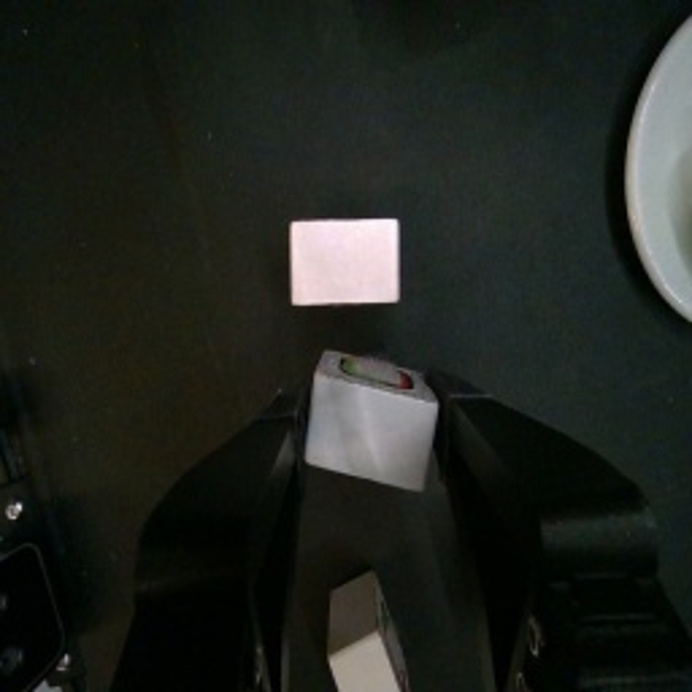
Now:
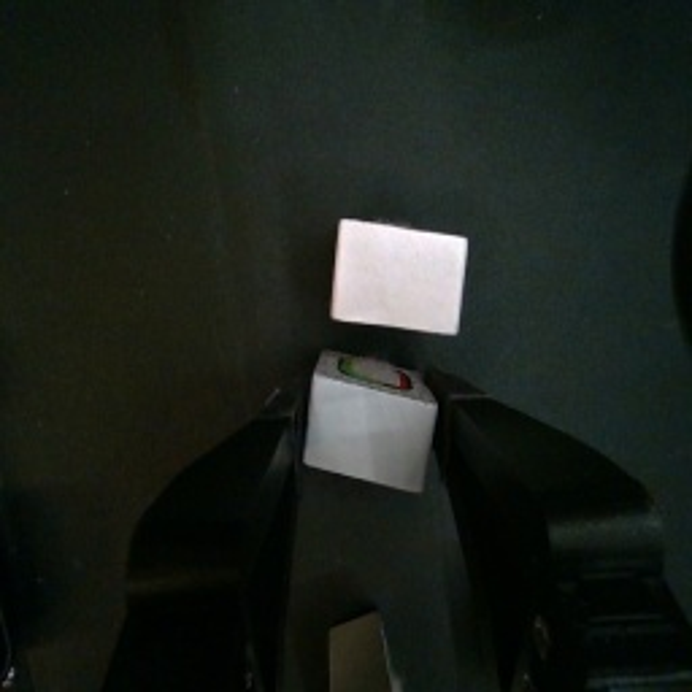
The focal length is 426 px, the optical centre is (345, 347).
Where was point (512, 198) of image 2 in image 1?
[452, 182]
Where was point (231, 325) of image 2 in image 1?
[222, 332]
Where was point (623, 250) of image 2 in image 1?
[558, 209]
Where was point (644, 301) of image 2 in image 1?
[584, 251]
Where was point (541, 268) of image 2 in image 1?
[485, 238]
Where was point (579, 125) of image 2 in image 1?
[505, 108]
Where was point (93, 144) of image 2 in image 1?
[100, 202]
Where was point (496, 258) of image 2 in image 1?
[443, 236]
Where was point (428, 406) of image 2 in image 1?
moved
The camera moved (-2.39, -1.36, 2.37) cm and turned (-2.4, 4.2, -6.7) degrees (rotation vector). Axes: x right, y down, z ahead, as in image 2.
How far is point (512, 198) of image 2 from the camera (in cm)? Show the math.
In image 1: (452, 182)
Lens distortion: small, but non-square pixels can throw off triangulation
Depth ≈ 15.8 cm
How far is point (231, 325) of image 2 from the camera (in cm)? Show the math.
In image 1: (222, 332)
Lens distortion: small
With the camera's turn undone = (222, 332) rotated by (2.4, -4.2, 6.7) degrees = (191, 297)
Parallax in x = 191 − 231 = -40 px
Pixels from centre = 191 − 345 = -154 px
Depth = (focal length × move right − pixels from centre × move ahead) ÷ parallax = (426 × (-2.39) − (-154) × 2.37) ÷ (-40) = (-1018.14 − (-364.98)) ÷ (-40) = -653.16 ÷ (-40) = 16.3 cm
